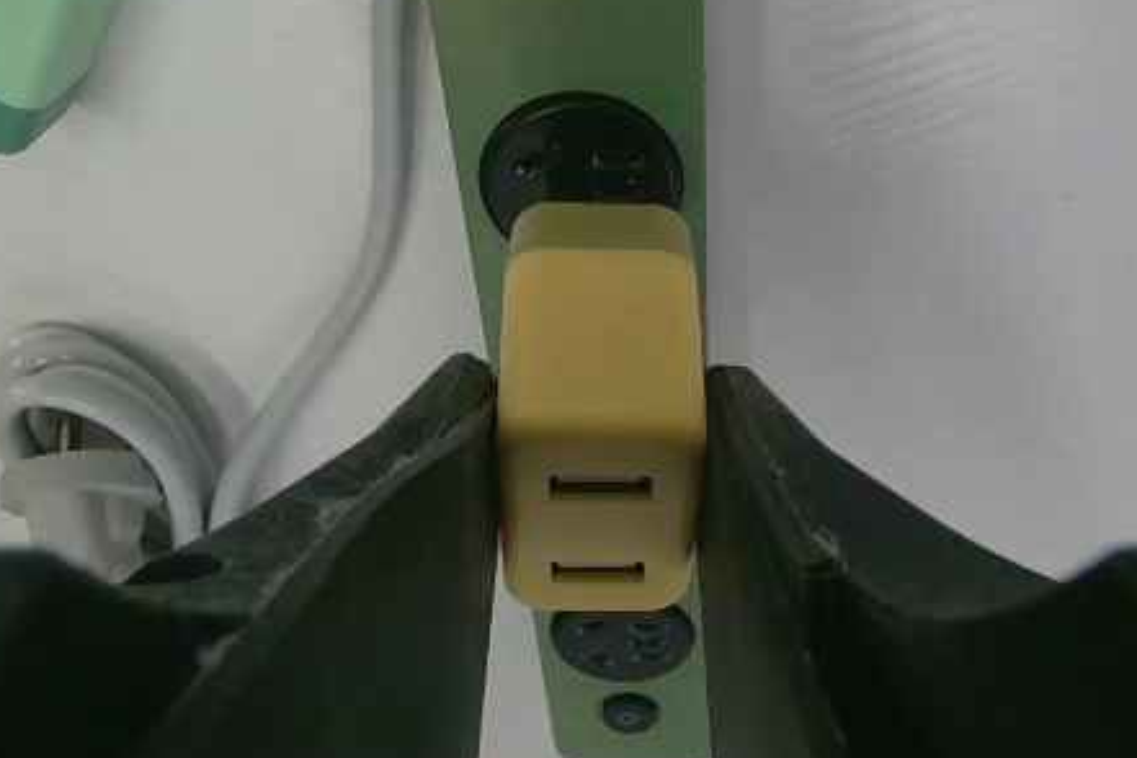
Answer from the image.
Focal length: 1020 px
Figure out the length of the yellow plug. [inches] Answer in JSON. -> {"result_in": 2.2}
Is the yellow plug or is the green power strip @ [563, 1] the farther one from the camera? Answer in JSON. -> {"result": "green power strip"}
Calculate the distance from the green power strip @ [563, 1] to the yellow plug @ [604, 331]. [inches] Answer in JSON. -> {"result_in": 2.4}
How wide must the gripper open to fit around the yellow plug? [inches] Answer in JSON. -> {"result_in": 1.0}
